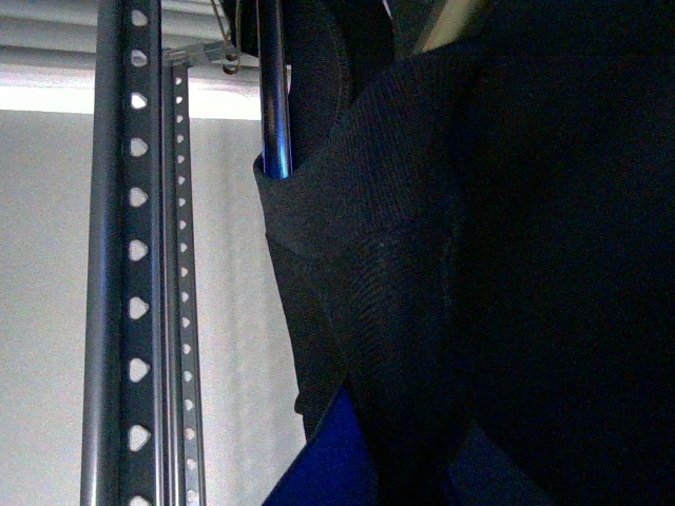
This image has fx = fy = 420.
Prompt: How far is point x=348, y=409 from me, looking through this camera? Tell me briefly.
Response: Looking through the camera, point x=348, y=409 is about 6.7 cm away.

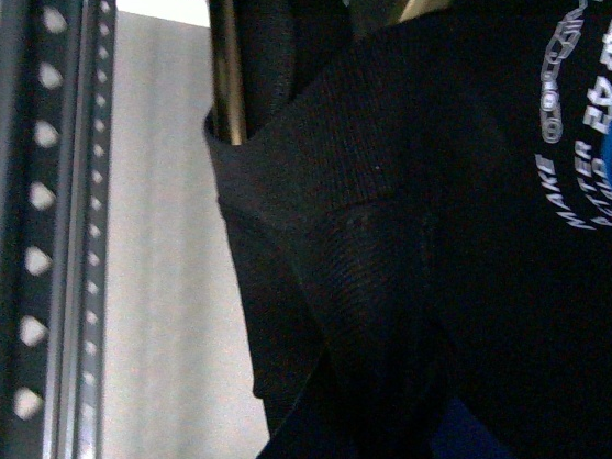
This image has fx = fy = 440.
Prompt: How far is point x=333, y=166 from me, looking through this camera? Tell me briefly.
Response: Looking through the camera, point x=333, y=166 is about 6.7 cm away.

